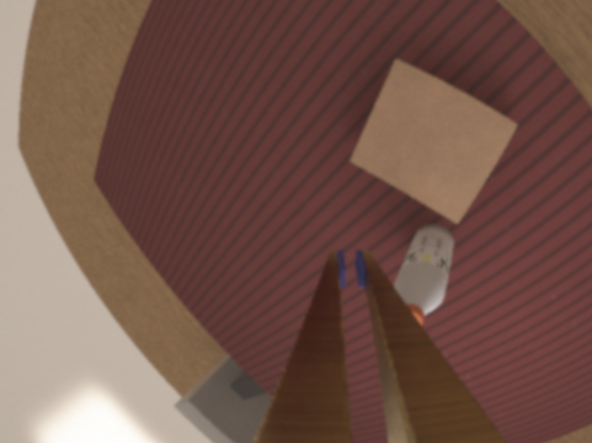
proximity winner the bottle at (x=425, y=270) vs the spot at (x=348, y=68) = The bottle at (x=425, y=270).
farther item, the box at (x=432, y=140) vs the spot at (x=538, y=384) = The spot at (x=538, y=384).
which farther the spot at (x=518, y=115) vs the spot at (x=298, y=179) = The spot at (x=298, y=179).
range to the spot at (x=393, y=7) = 364 mm.
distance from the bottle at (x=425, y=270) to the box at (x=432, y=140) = 153 mm.
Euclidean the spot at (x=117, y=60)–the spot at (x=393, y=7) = 2398 mm.
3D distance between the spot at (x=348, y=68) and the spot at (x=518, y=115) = 249 mm.
